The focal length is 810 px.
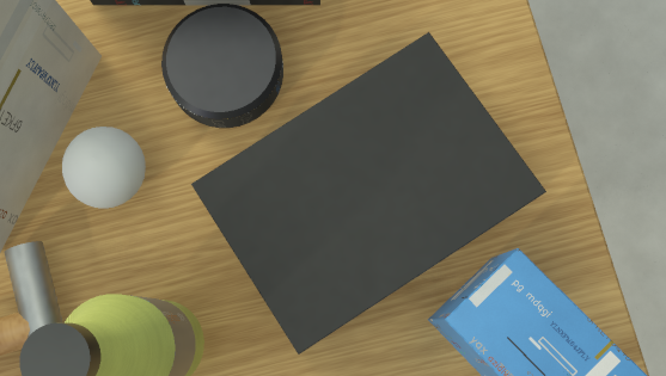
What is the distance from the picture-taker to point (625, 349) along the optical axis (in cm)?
56.5

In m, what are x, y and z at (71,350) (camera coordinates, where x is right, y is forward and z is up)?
(-0.109, 0.333, -0.068)

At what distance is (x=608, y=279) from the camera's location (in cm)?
57.2

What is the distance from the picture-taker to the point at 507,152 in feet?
1.746

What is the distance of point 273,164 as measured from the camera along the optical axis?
0.529 metres

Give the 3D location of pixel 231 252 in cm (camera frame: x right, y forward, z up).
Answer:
(-7.2, 57.1, -4.6)

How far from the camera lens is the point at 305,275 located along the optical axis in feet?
1.698

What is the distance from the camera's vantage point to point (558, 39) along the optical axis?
1.396 metres

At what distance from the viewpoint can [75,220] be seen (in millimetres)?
573

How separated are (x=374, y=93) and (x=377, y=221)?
0.085 metres

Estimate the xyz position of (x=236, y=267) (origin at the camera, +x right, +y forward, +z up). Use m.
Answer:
(-0.068, 0.569, -0.056)

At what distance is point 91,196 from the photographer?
53.0 centimetres

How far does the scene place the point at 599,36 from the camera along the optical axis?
139.8 cm
